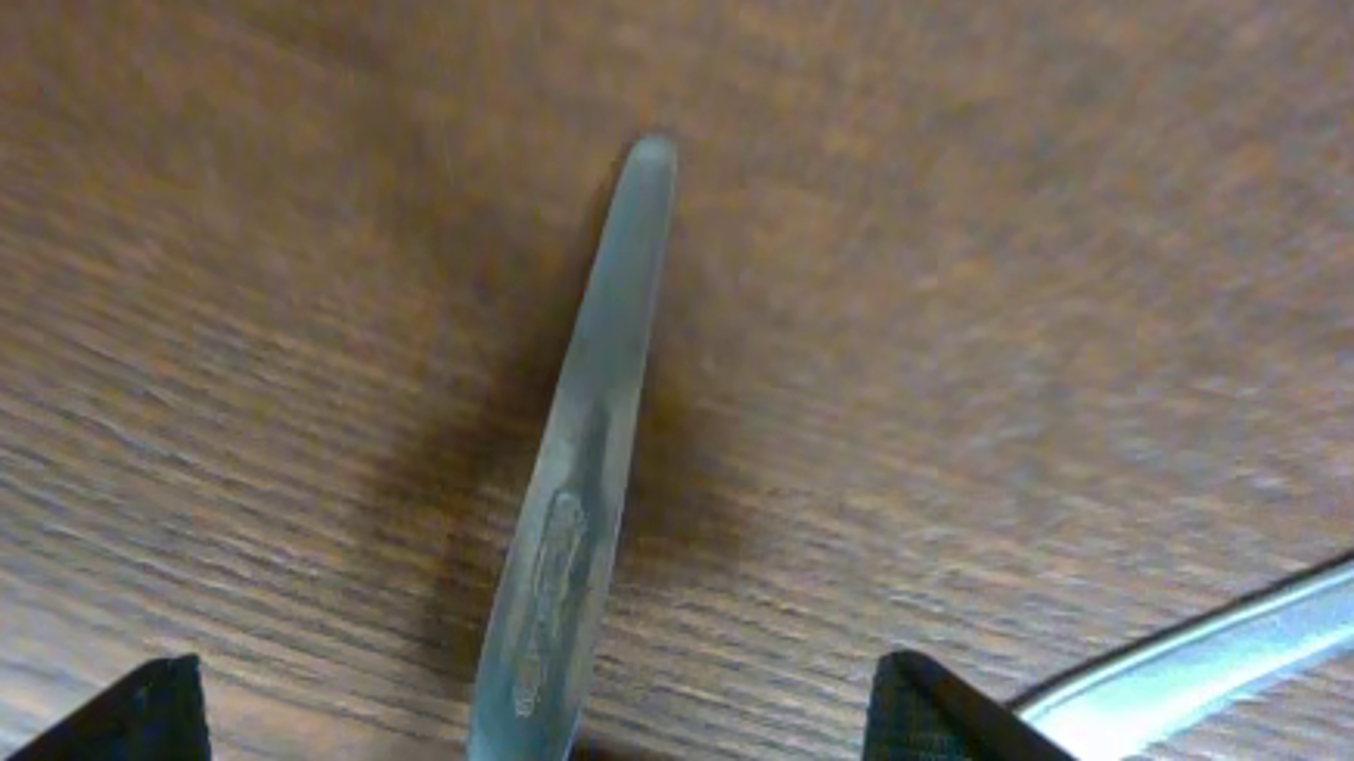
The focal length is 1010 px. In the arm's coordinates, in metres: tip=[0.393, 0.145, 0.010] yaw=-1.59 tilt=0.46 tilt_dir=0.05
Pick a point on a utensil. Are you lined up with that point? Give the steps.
Utensil: pixel (535, 660)
Where the gripper would land: (540, 648)
Error right in the image: about -0.001 m
Error up in the image: about -0.001 m
Image right, in the arm's axes = (cos(yaw), sin(yaw)) = (cos(-1.59), sin(-1.59)) = (-0.019, -1.000)
Image up, in the arm's axes = (-sin(yaw), cos(yaw)) = (1.000, -0.019)
Move = error right * image right + error up * image up = -0.001 * (-0.019, -1.000) + (-0.001) * (1.000, -0.019) = (-0.001, 0.001) m
New position = tip + move = (0.393, 0.145) + (-0.001, 0.001) = (0.392, 0.146) m
Length of the move = sqrt((-0.001)^2 + 0.001^2) = 0.001 m
Lined up (within 0.02 m)? 0.001 < 0.02, so yes
